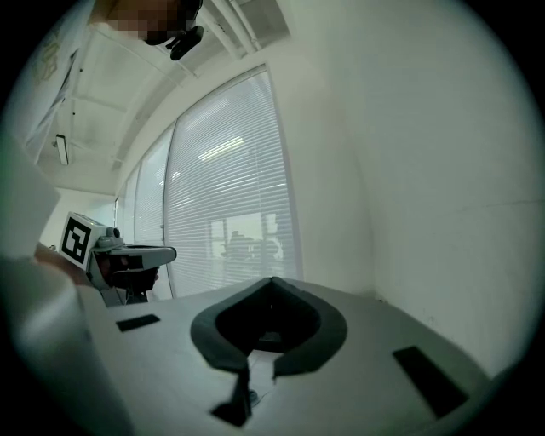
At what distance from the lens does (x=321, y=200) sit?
46.4 cm

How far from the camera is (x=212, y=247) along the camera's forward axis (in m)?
0.661

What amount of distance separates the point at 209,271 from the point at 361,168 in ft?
2.929

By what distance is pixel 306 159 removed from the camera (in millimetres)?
494

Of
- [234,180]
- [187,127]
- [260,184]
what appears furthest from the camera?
[187,127]

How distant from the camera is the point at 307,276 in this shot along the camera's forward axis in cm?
46.1

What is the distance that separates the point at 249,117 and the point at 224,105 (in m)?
0.339

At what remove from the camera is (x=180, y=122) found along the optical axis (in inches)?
37.56

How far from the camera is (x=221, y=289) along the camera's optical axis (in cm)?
61.6

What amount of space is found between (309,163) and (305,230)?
0.889 feet

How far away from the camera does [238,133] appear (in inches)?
25.76

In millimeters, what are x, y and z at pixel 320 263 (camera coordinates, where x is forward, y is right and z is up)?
(449, 178, -175)

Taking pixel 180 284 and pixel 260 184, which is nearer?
pixel 260 184

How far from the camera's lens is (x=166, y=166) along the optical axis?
926 millimetres

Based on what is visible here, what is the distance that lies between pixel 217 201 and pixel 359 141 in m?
0.702

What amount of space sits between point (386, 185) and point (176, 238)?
1146 mm

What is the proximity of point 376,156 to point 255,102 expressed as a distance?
2.441ft

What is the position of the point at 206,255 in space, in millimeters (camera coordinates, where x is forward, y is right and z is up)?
(675, -382, -226)

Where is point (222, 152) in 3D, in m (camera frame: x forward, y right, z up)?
(0.682, -0.295, 0.381)

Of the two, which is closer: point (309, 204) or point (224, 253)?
point (309, 204)

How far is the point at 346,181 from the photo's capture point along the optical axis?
433mm

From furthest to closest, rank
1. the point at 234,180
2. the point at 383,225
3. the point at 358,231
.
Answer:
the point at 234,180 → the point at 358,231 → the point at 383,225
